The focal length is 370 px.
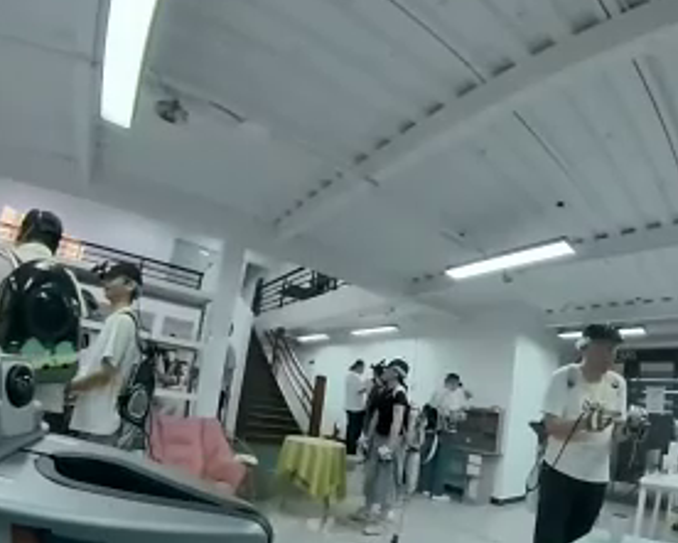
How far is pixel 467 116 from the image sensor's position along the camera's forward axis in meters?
2.033

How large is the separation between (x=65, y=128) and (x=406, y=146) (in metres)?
2.729

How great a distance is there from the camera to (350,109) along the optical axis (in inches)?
96.24

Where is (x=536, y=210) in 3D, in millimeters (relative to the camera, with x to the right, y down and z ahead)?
(1676, -585, 3034)

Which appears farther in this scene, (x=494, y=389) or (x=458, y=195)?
(x=494, y=389)

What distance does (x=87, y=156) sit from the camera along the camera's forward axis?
9.203 feet

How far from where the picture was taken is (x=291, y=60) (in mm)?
2119

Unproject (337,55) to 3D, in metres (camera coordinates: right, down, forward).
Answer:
(-0.011, -1.218, 2.047)

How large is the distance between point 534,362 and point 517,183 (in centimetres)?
321.1

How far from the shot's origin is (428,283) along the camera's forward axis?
4.868 m

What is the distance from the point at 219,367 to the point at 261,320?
2.430 metres

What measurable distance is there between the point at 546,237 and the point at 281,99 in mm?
2639

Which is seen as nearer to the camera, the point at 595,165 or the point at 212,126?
the point at 595,165

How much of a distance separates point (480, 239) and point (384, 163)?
5.339 feet

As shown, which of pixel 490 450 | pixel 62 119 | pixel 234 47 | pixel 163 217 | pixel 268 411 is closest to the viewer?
pixel 234 47

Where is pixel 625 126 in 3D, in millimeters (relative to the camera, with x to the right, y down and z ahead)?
(1708, -980, 1961)

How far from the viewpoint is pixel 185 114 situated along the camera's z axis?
2.074 metres

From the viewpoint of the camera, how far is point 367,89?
2260 millimetres

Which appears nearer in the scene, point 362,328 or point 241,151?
point 241,151

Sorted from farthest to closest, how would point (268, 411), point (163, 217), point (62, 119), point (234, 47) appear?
1. point (268, 411)
2. point (163, 217)
3. point (62, 119)
4. point (234, 47)

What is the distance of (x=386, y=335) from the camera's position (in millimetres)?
5557

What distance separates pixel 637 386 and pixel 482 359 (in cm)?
239.7

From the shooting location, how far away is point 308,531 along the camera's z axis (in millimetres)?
2608
